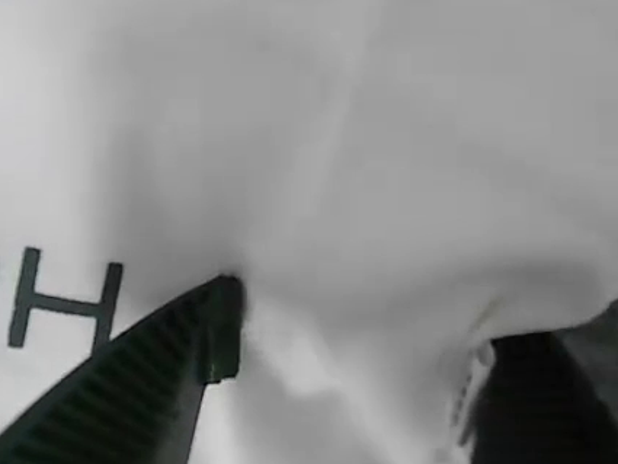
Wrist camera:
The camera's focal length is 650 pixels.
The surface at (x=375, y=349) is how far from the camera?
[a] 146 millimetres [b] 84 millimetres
[a]
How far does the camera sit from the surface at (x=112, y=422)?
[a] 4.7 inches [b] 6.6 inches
[a]
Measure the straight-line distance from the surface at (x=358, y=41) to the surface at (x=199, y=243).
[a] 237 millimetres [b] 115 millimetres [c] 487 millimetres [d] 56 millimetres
[d]
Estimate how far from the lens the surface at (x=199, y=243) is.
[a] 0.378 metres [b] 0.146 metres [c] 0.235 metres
[b]
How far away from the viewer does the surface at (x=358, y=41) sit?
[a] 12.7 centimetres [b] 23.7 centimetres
[a]
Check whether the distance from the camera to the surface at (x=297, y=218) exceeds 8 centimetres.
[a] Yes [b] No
[a]
